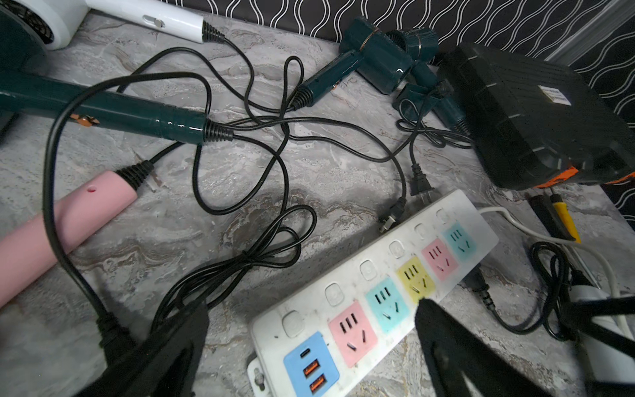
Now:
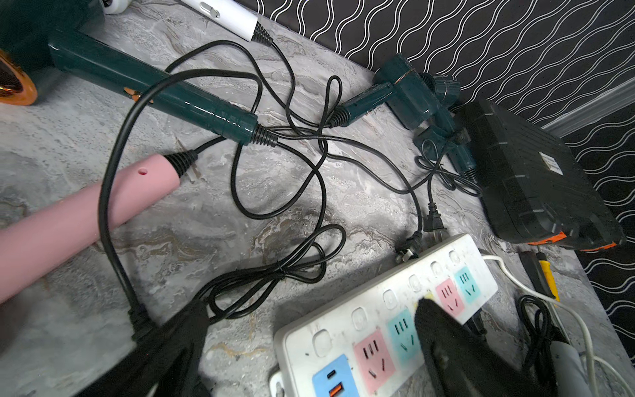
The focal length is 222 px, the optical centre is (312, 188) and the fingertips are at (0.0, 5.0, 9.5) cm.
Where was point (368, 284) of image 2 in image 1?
[344, 259]
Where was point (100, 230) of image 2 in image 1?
[53, 250]
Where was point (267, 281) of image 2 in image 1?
[234, 272]
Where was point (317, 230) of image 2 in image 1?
[282, 214]
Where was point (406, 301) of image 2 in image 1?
[387, 269]
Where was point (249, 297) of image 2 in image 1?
[216, 291]
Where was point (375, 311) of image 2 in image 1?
[351, 284]
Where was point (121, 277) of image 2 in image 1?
[86, 291]
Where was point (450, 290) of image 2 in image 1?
[439, 251]
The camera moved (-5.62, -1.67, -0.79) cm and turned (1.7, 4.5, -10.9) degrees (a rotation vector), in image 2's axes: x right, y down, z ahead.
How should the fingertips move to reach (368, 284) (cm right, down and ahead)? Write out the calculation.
Same point in image 1: (344, 259)
Lens distortion: small
With the camera's turn undone = (344, 259) rotated by (-1.7, -4.5, 10.9) degrees = (312, 269)
Parallax in x = 312 - 368 = -56 px
Pixels from centre = 312 - 312 = 0 px
Depth = (focal length · move right - pixels from centre · move ahead) / parallax = (222 · (-5.62) - 0 · (-0.79)) / (-56) = (-1247.64 - 0) / (-56) = -1247.64 / (-56) = 22.3 cm
Right of the camera ≈ 5.6 cm
Down from the camera ≈ 9.1 cm
Offset = (right, down, depth) - fingertips = (5.6, 9.1, 22.3) - (0.0, 5.0, 9.5) = (5.6, 4.1, 12.8) cm
If I closed now, would that point be between the fingertips? no
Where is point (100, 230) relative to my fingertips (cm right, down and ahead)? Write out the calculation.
Same point in image 1: (53, 250)
Lens distortion: small
With the camera's turn undone = (53, 250) rotated by (-1.7, -4.5, 10.9) degrees = (-3, 206)
Parallax in x = -3 - 100 = -103 px
Pixels from centre = -3 - 312 = -315 px
Depth = (focal length · move right - pixels from centre · move ahead) / parallax = (222 · (-5.62) - (-315) · (-0.79)) / (-103) = (-1247.64 - 248.85) / (-103) = -1496.49 / (-103) = 14.5 cm
Right of the camera ≈ -13.9 cm
Down from the camera ≈ 2.6 cm
Offset = (right, down, depth) - fingertips = (-13.9, 2.6, 14.5) - (0.0, 5.0, 9.5) = (-13.9, -2.4, 5.0) cm
If I closed now, would that point be between the fingertips? no
